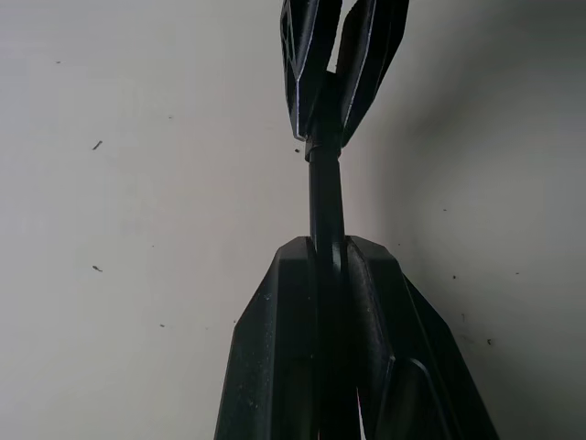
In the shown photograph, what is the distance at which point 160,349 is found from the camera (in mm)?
108

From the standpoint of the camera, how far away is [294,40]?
10.1 centimetres

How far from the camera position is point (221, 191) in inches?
5.44

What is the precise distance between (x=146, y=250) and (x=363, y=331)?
0.087m

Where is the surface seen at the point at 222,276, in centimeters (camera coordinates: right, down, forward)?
(-2.3, 1.8, 11.9)

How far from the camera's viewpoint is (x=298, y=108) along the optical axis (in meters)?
0.105

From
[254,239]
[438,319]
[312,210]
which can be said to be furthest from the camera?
[254,239]

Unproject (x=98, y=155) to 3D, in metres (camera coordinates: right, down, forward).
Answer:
(-0.082, -0.028, 0.151)

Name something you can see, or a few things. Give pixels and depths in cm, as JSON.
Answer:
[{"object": "marker", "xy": [325, 197], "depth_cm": 10.0}]

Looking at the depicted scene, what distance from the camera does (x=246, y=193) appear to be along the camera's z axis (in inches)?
5.37

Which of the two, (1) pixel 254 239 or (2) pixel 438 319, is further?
(1) pixel 254 239

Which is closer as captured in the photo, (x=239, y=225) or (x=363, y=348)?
(x=363, y=348)

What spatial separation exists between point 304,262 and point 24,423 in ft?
0.306

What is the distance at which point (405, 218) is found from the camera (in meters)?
0.129

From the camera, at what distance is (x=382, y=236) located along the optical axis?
12.5cm

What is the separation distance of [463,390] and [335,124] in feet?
0.255

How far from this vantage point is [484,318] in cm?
11.0

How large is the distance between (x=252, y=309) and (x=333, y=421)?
27 mm
